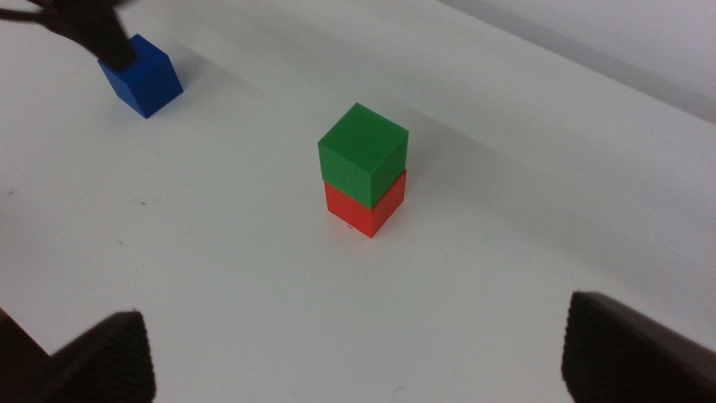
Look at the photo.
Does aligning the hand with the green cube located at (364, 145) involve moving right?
yes
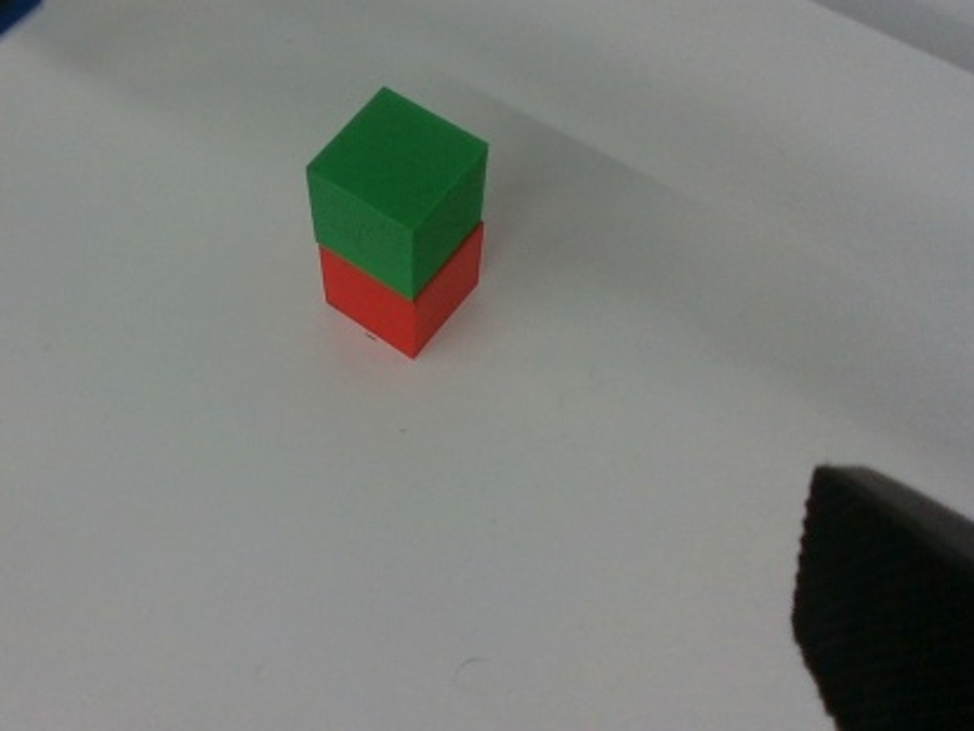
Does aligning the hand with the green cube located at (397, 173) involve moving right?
yes
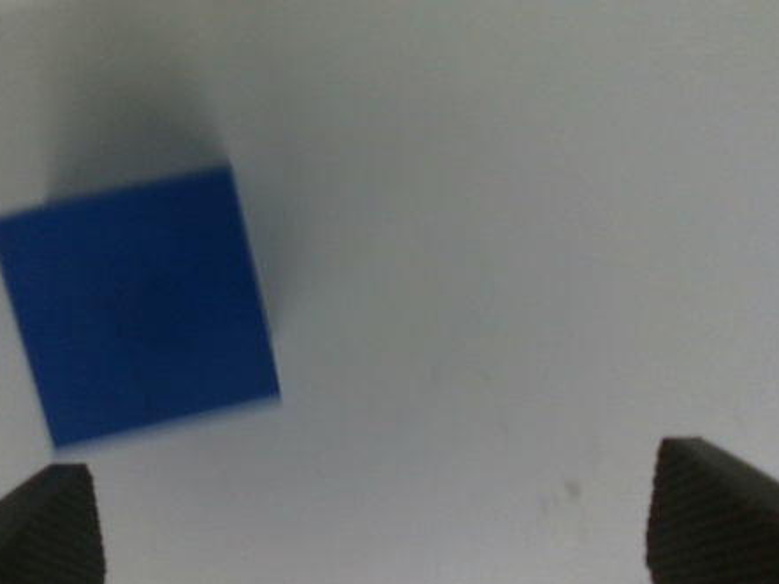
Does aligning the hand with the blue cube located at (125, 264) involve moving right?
no
